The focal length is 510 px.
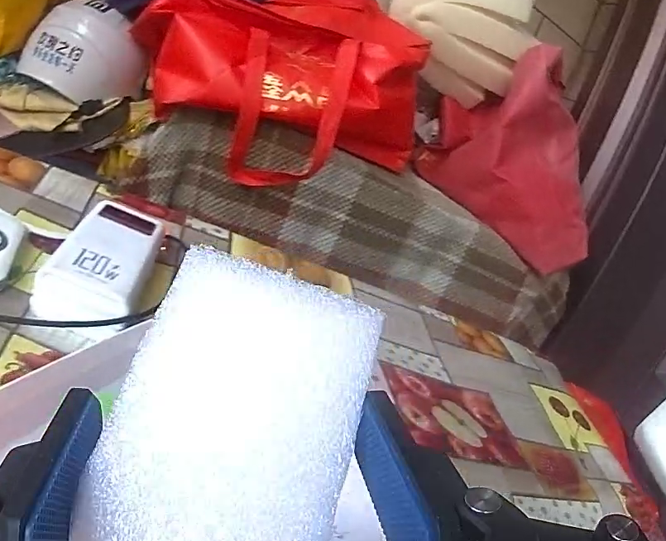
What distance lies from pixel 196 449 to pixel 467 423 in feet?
1.397

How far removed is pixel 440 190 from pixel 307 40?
323 millimetres

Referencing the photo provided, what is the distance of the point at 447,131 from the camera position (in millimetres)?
824

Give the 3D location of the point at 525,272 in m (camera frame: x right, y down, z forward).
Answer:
(0.307, 0.002, 0.767)

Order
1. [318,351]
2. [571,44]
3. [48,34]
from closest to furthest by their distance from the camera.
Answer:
[318,351] < [48,34] < [571,44]

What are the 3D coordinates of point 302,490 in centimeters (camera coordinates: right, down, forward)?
(-0.5, 4.5, 9.8)

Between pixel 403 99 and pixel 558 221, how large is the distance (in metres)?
0.302

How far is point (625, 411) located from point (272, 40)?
0.879 m

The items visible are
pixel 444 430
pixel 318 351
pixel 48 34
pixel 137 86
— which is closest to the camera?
pixel 318 351

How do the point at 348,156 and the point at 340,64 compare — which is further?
the point at 348,156

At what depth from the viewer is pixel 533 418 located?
55.4 centimetres

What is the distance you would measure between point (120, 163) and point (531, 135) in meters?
0.606

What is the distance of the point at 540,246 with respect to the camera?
2.445 ft

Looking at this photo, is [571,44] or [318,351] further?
[571,44]

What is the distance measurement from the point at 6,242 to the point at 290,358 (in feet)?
1.018

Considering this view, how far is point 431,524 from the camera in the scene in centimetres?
7.2

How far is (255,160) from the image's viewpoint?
0.646 meters

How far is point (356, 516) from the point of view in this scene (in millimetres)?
293

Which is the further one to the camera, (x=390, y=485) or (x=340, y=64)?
(x=340, y=64)

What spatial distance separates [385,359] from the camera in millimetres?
505

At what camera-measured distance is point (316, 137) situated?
2.104ft

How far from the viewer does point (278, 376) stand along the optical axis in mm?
107

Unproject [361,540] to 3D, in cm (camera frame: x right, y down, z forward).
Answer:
(2.4, 16.2, 27.9)
